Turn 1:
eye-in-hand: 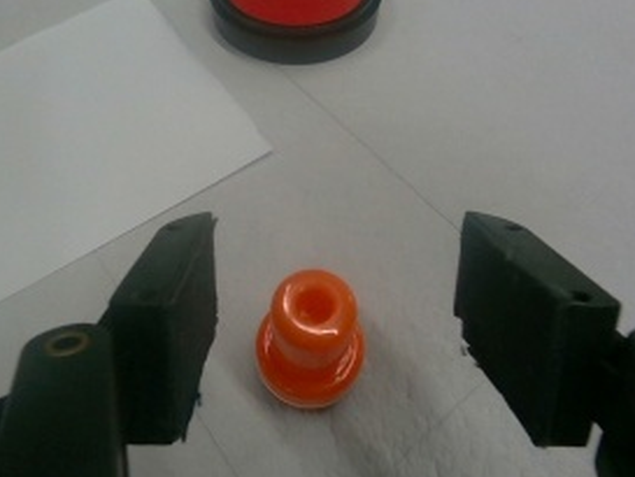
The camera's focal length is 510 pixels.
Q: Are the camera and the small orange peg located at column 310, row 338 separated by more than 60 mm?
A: Yes
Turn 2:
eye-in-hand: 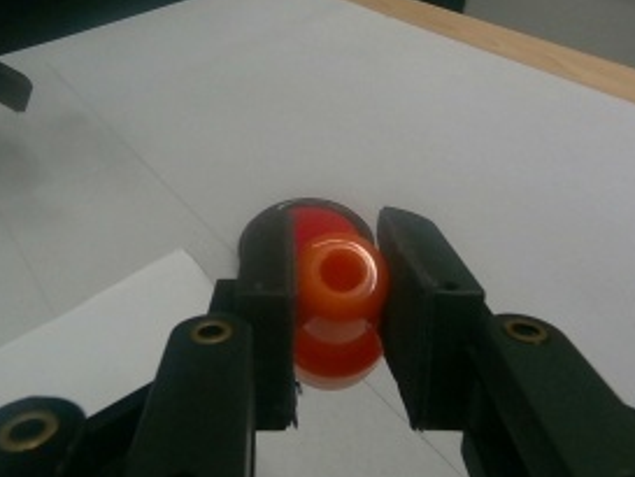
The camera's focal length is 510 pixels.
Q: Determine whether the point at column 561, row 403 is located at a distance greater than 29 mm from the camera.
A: Yes
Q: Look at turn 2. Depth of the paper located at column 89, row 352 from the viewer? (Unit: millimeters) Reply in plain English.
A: Looking through the camera, the paper located at column 89, row 352 is about 228 mm away.
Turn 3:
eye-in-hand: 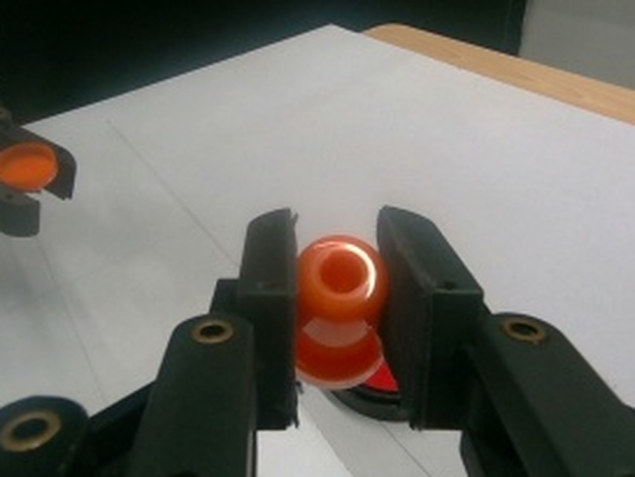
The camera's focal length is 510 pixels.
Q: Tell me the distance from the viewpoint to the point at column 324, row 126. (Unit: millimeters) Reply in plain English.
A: The depth of the point at column 324, row 126 is 408 mm.
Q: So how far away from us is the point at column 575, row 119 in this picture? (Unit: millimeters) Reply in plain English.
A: From the viewpoint of this photo, the point at column 575, row 119 is 387 mm away.
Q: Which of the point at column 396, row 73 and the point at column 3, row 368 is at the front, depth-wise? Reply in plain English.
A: Between the point at column 396, row 73 and the point at column 3, row 368, the lens is nearest to the point at column 3, row 368.
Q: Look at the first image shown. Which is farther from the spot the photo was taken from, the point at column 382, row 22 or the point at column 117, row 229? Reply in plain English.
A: Seen from the camera, of the point at column 382, row 22 and the point at column 117, row 229 the further one is the point at column 382, row 22.
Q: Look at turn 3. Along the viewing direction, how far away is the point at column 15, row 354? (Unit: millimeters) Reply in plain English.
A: The point at column 15, row 354 has a depth from the camera of 251 mm.
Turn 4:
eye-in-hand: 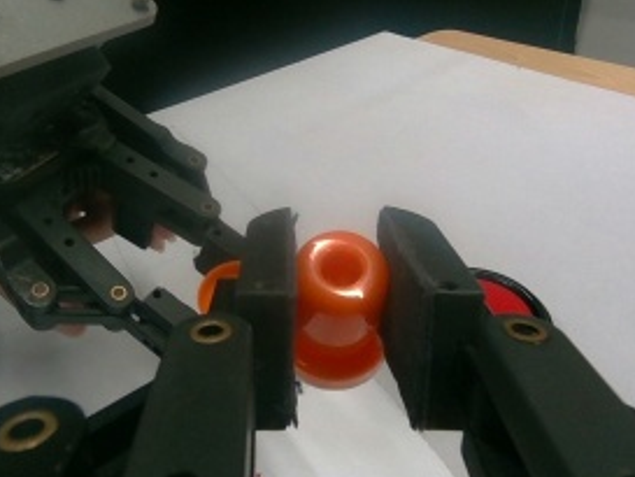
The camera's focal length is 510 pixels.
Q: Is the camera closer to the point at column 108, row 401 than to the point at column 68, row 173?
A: No
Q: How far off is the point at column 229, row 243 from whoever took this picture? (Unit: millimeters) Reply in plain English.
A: The range from the camera to the point at column 229, row 243 is 185 mm.
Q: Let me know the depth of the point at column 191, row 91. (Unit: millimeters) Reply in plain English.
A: The point at column 191, row 91 appears at a camera distance of 561 mm.
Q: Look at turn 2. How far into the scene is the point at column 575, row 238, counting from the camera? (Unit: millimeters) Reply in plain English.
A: Looking through the camera, the point at column 575, row 238 is about 272 mm away.
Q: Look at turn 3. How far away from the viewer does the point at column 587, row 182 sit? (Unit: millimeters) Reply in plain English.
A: The camera depth at the point at column 587, row 182 is 326 mm.
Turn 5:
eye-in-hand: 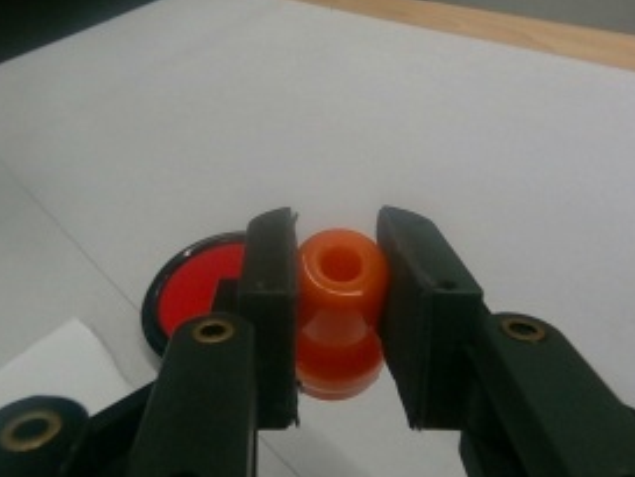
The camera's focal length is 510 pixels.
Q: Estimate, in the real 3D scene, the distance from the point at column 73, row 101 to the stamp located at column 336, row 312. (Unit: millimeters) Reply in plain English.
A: The point at column 73, row 101 and the stamp located at column 336, row 312 are 352 mm apart.
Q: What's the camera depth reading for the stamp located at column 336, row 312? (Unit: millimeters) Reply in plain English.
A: The distance from the camera to the stamp located at column 336, row 312 is 89 mm.
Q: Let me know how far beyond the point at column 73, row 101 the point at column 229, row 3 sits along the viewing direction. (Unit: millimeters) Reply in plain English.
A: In this image, the point at column 229, row 3 is behind the point at column 73, row 101 by roughly 118 mm.
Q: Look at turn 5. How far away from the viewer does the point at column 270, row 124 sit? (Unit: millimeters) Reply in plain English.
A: As far as I can tell, the point at column 270, row 124 is 310 mm from the camera.
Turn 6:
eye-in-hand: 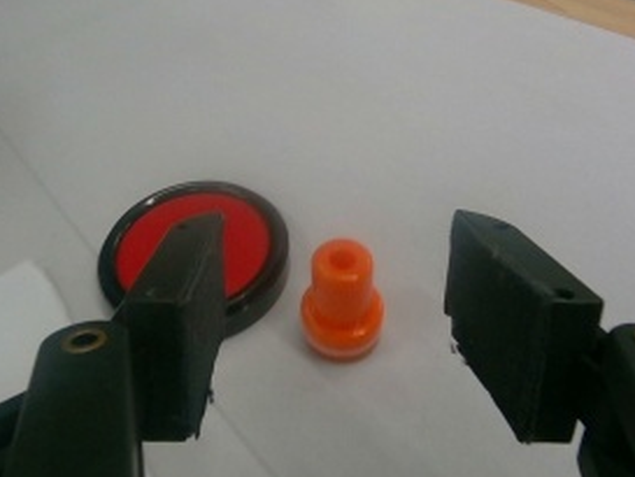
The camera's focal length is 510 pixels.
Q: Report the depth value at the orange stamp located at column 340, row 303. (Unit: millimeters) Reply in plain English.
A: The range from the camera to the orange stamp located at column 340, row 303 is 147 mm.
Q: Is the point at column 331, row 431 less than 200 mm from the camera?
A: Yes
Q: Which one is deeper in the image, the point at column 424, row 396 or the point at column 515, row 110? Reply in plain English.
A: Comparing how far the point at column 515, row 110 and the point at column 424, row 396 are from the camera, the farther is the point at column 515, row 110.
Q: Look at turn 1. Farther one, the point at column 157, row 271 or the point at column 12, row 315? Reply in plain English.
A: Of the pair the point at column 157, row 271 and the point at column 12, row 315, the one farther out is the point at column 12, row 315.
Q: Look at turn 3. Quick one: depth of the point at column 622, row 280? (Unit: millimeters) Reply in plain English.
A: The point at column 622, row 280 is at a depth of 262 mm.
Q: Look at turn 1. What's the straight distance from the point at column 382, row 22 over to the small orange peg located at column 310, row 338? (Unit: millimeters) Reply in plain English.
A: As the crow flies, the point at column 382, row 22 to the small orange peg located at column 310, row 338 is 155 mm.
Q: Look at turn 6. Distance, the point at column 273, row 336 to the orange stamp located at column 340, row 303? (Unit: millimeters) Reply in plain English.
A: Measured in 3D, the distance from the point at column 273, row 336 to the orange stamp located at column 340, row 303 is 34 mm.
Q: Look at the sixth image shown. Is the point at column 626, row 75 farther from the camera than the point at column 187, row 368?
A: Yes
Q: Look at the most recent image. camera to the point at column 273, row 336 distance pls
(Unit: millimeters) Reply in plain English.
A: From where the picture was taken, the point at column 273, row 336 is about 170 mm away.
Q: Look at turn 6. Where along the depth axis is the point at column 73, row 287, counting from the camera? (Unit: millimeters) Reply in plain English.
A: Looking through the camera, the point at column 73, row 287 is about 186 mm away.
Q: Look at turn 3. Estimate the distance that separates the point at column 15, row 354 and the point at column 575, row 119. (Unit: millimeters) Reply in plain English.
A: The actual distance between the point at column 15, row 354 and the point at column 575, row 119 is close to 403 mm.
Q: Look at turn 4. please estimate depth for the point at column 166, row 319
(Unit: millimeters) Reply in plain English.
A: The camera's distance to the point at column 166, row 319 comes out to 153 mm.
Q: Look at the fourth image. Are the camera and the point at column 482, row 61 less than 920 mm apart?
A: Yes
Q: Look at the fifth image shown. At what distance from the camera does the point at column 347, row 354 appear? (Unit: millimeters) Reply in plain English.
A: The point at column 347, row 354 is at a depth of 93 mm.
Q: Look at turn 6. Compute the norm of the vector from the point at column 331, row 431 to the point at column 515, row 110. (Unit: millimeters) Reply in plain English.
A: Taking depth into account, the point at column 331, row 431 and the point at column 515, row 110 are 181 mm apart.
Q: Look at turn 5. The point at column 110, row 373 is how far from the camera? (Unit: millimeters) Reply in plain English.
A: The point at column 110, row 373 sits 188 mm from the camera.
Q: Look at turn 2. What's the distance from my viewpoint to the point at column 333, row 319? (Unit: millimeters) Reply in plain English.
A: From the lens, the point at column 333, row 319 is about 89 mm away.
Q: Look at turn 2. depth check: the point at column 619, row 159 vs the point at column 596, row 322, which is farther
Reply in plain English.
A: Checking the point at column 619, row 159 against the point at column 596, row 322, the farther from the camera turns out to be the point at column 619, row 159.
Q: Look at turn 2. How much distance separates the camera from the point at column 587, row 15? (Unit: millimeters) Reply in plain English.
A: Looking through the camera, the point at column 587, row 15 is about 1457 mm away.
